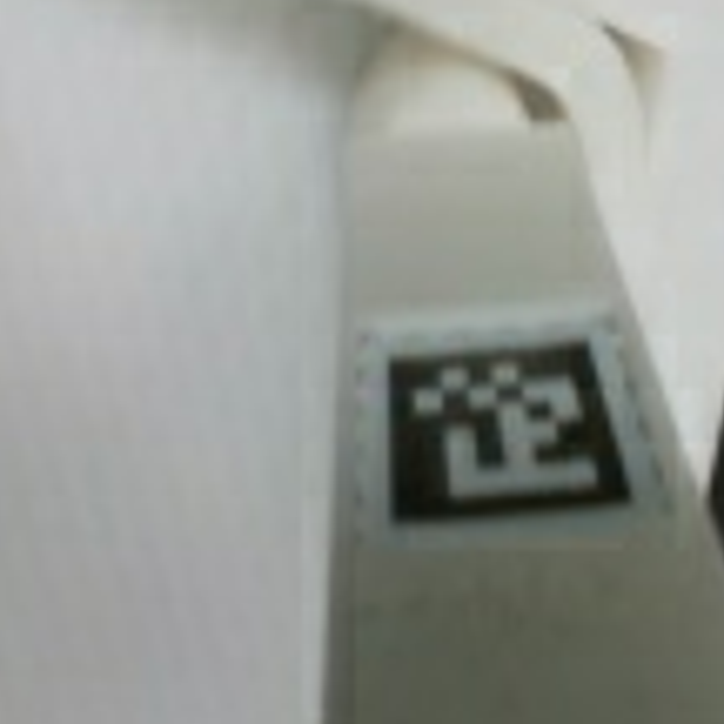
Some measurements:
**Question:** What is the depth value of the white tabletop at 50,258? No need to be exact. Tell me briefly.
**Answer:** Estimated at 182 millimetres.

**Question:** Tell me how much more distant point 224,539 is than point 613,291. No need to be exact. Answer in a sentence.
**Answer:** The gap is 90 millimetres.

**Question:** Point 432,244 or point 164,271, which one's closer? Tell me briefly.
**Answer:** Should be point 432,244.

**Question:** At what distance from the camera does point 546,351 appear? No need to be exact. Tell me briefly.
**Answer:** Depth: 100 millimetres.

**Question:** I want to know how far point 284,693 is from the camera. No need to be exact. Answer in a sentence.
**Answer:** I'd estimate 202 millimetres.

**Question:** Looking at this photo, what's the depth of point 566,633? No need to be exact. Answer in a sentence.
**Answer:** Point 566,633 sits about 78 millimetres away.

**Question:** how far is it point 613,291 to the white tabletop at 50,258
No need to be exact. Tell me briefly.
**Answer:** About 109 millimetres, straight-line.

